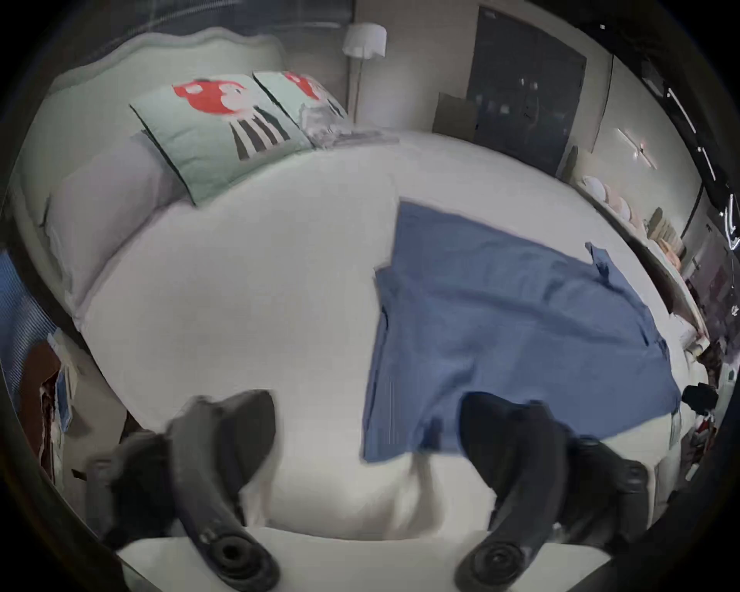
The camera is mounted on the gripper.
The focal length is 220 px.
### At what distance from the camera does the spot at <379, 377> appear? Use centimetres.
Around 15.5 centimetres

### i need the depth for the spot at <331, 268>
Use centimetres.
Around 22.9 centimetres

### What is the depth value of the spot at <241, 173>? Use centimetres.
Around 36.5 centimetres

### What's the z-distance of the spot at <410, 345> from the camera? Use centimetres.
Around 17.0 centimetres

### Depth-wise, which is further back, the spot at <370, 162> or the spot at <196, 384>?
The spot at <370, 162>

